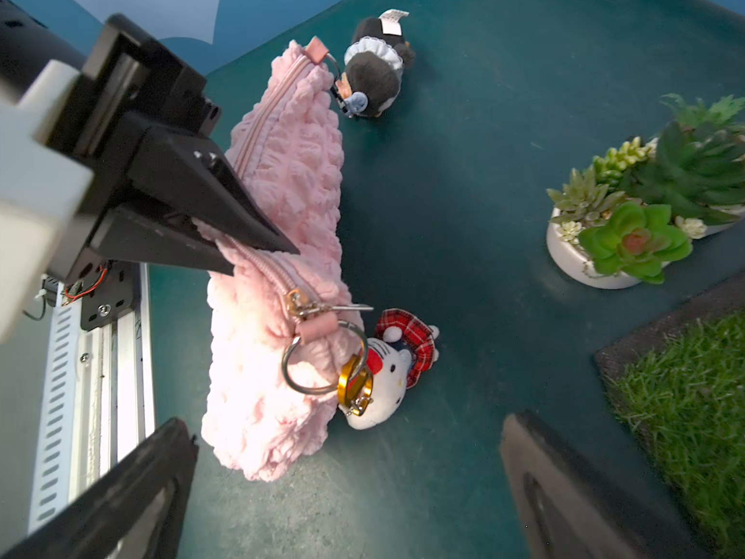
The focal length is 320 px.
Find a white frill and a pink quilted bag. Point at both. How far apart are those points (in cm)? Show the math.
White frill: pixel (374, 49), depth ≈ 38.2 cm
Pink quilted bag: pixel (288, 192), depth ≈ 21.2 cm
Difference across the image ≈ 20.3 cm
Depth difference = 38.2 - 21.2 = 17.0 cm
Distance = √(difference across the image² + depth difference²) = √(20.3² + 17.0²) = 26.5 cm
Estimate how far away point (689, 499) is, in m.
0.198
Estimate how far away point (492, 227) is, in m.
0.312
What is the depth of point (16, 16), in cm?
12.9
